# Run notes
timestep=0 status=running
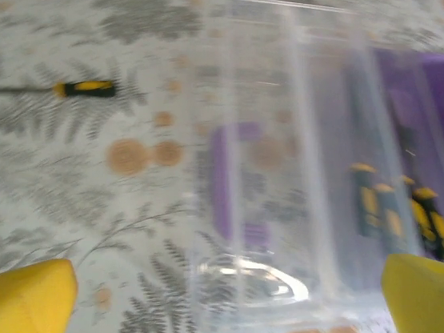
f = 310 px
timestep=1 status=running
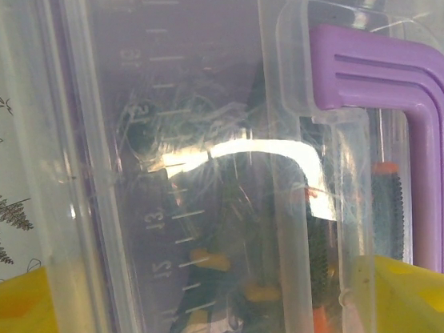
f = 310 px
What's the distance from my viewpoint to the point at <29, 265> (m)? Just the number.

0.163

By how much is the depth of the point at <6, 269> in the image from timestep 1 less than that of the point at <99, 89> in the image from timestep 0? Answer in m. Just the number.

0.158

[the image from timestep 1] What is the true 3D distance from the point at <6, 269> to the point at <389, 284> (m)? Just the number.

0.174

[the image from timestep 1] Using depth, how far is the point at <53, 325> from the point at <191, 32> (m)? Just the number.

0.104

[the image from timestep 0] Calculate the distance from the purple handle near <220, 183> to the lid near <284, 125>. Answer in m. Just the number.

0.106

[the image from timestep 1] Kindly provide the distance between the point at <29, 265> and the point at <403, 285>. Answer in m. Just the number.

0.171

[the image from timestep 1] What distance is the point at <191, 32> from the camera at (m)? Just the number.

0.120

